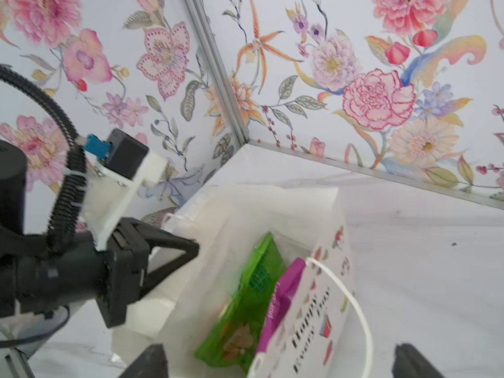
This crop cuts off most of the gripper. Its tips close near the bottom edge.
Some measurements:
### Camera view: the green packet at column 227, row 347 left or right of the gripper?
left

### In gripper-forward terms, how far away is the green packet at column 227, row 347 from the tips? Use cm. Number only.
20.0

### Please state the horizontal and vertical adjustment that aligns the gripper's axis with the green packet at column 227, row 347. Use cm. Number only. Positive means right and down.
-6.2, 25.9

